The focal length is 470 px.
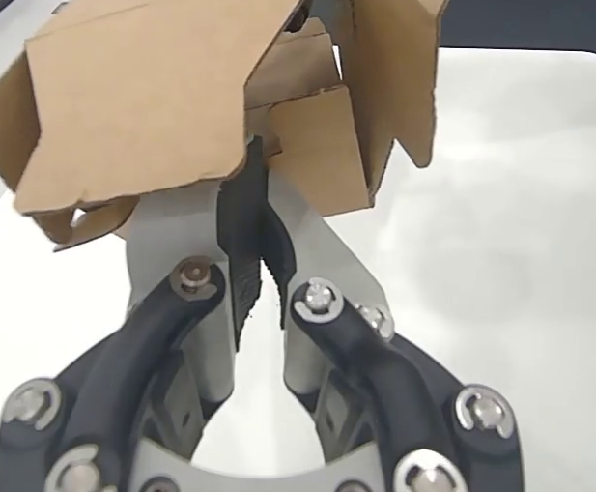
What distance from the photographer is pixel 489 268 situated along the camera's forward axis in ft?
1.15

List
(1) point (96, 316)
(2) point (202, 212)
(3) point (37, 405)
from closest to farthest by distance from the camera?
(3) point (37, 405)
(2) point (202, 212)
(1) point (96, 316)

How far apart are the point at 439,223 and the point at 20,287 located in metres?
0.38

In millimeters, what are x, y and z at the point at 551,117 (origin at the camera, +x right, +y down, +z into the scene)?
(225, -113, 413)

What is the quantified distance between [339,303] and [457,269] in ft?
0.95

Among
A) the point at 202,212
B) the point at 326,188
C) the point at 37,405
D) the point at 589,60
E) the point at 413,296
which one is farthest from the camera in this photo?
the point at 589,60

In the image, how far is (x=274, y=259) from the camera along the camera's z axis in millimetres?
110

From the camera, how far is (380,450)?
0.234ft

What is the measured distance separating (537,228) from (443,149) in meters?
0.10

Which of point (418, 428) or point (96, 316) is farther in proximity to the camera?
point (96, 316)

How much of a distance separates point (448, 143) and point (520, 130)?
6.2 cm

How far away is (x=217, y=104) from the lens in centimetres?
8.4

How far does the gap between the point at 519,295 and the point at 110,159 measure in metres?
0.32

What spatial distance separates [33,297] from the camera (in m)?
0.41

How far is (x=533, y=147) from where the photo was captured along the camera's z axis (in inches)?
15.72

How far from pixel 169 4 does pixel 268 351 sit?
283 mm

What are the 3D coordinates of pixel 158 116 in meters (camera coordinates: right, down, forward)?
(-0.027, -0.025, 0.085)

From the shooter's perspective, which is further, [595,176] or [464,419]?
[595,176]

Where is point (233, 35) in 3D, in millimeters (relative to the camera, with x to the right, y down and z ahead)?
(-13, -44, 90)

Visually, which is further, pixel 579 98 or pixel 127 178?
pixel 579 98

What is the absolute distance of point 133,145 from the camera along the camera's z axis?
83 millimetres

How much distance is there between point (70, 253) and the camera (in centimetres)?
43.2

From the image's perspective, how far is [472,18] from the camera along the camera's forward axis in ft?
3.31
